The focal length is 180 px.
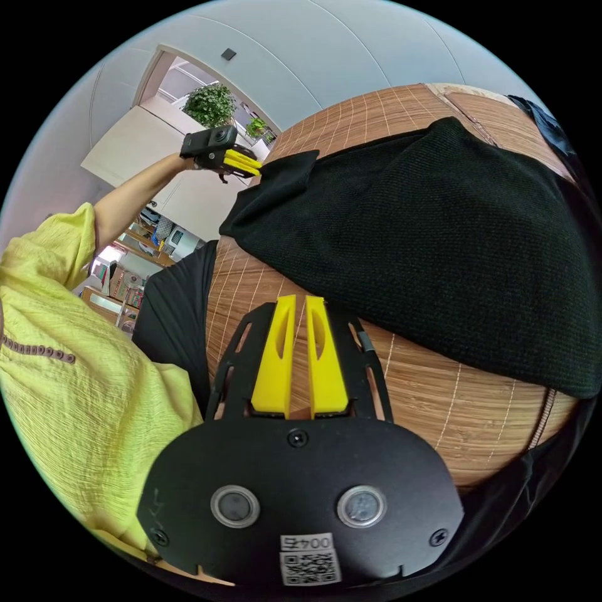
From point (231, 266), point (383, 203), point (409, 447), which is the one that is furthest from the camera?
point (231, 266)

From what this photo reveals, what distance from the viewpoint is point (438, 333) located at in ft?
0.48

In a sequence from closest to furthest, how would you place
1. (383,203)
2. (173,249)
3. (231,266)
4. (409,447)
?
(409,447) < (383,203) < (231,266) < (173,249)

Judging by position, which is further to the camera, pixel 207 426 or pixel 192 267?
pixel 192 267

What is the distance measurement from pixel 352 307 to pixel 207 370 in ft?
1.40

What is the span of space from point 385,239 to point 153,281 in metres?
0.68

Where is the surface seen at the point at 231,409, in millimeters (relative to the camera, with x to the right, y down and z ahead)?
(-28, 40, 58)

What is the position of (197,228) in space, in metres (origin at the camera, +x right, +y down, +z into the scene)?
(-1.349, -0.995, 1.873)

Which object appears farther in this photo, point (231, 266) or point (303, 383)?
point (231, 266)

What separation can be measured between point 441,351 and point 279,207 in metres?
0.46

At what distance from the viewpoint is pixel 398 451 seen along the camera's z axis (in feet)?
0.13

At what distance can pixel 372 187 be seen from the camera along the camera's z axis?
9.58 inches

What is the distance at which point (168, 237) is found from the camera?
208.7 centimetres

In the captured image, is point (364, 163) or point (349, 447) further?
point (364, 163)

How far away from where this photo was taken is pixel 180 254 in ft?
7.23

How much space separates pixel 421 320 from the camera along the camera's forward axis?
6.45 inches

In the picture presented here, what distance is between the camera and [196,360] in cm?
42.3

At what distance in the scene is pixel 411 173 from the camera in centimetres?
20.5

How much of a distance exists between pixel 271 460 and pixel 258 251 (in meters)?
0.42

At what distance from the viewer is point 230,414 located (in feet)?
0.18

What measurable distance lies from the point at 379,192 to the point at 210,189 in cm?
249.3

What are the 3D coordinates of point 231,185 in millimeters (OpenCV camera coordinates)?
(-1000, -1680, 1986)

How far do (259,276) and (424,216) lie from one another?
13.42 inches
